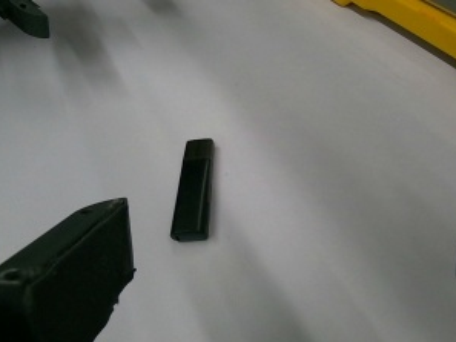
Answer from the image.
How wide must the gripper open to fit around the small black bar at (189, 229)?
0.7 in
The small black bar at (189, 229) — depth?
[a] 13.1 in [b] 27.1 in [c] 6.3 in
c
